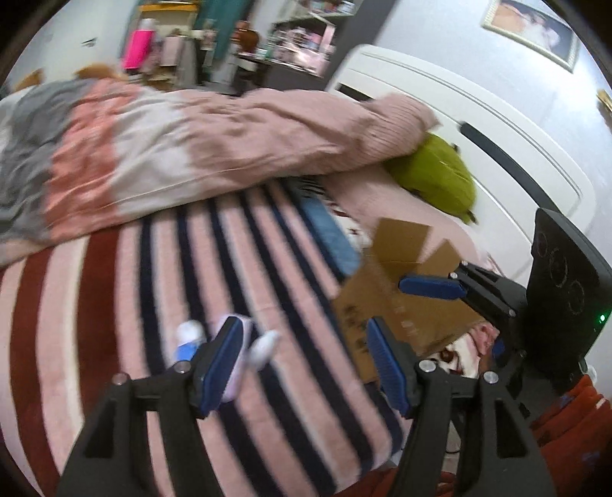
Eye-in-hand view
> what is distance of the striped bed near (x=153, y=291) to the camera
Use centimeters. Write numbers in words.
twenty-eight centimetres
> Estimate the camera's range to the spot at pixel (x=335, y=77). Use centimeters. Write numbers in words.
one hundred thirteen centimetres
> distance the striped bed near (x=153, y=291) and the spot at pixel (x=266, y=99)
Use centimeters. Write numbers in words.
fifty centimetres
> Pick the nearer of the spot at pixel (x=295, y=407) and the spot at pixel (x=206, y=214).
the spot at pixel (x=295, y=407)
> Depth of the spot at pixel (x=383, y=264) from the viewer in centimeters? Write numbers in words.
thirty-five centimetres
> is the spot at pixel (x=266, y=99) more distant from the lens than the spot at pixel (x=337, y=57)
no
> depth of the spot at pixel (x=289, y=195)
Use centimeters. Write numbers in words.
fifty-eight centimetres
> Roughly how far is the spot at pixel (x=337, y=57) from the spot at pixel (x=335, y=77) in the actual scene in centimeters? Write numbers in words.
fourteen centimetres
